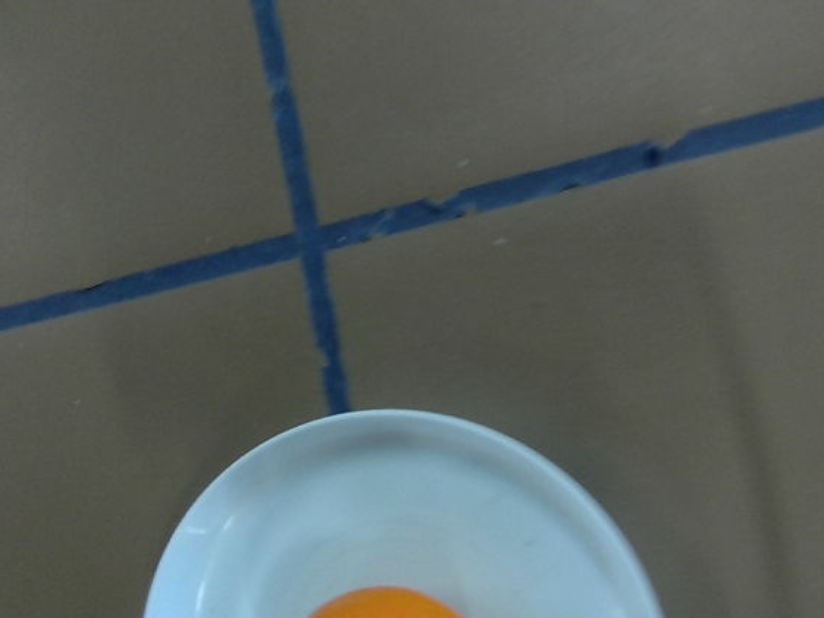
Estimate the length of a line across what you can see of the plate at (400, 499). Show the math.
Actual size: about 16.9 cm
Edges: (162, 557), (635, 557)
Size in the image = 635 - 162 = 473 px
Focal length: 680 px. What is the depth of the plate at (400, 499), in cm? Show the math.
Depth = focal length * actual size / size in the image = 680 * 16.9 / 473 = 24.3 cm
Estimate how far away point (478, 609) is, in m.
0.244
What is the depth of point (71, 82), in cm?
28.2
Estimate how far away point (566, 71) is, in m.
0.242
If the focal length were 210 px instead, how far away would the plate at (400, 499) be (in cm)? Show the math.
Depth = focal length * actual size / size in the image = 210 * 16.9 / 473 = 7.5 cm
